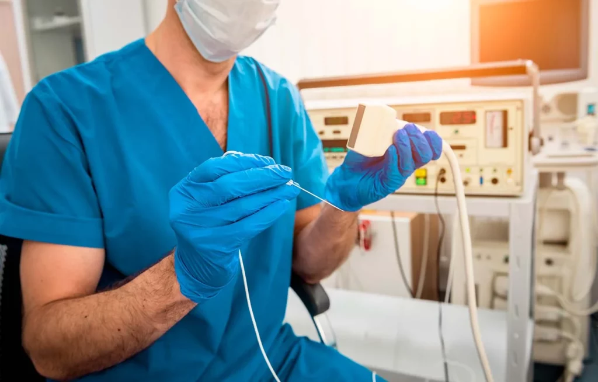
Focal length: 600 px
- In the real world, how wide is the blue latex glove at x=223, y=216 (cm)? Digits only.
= 10
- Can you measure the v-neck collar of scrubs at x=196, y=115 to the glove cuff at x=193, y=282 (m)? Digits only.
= 0.26
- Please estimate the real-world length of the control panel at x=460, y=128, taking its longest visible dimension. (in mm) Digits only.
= 393
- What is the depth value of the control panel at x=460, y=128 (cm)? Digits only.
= 109
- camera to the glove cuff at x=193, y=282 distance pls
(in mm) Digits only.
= 662
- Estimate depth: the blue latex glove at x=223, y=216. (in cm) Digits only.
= 64
